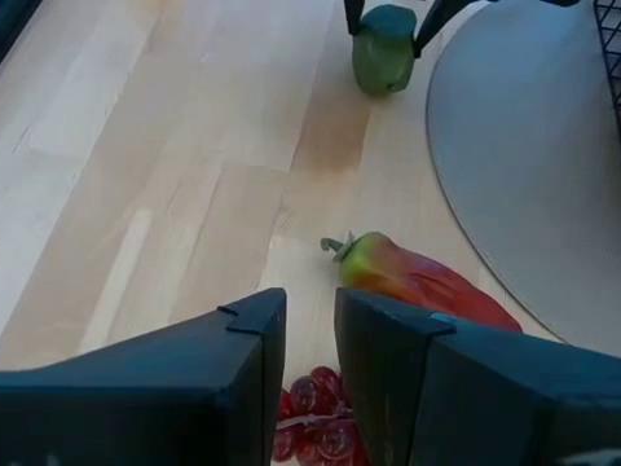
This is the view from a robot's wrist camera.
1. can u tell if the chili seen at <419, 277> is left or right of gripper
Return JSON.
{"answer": "right"}
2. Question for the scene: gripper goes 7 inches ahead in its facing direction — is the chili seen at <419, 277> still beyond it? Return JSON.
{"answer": false}
